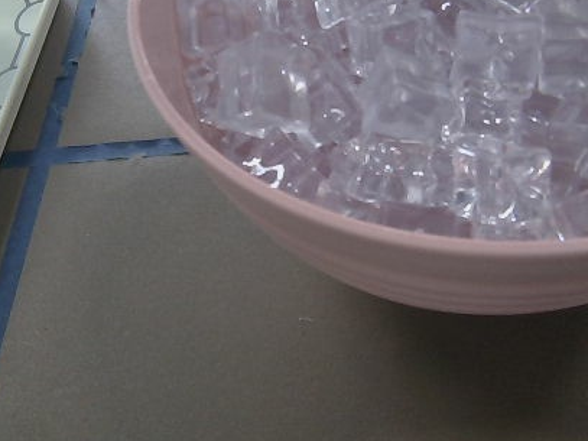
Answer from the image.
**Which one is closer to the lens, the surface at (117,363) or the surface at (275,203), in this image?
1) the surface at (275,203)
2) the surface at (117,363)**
1

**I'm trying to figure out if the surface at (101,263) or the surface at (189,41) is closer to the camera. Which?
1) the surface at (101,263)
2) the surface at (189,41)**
2

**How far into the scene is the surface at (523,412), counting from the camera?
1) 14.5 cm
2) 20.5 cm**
2

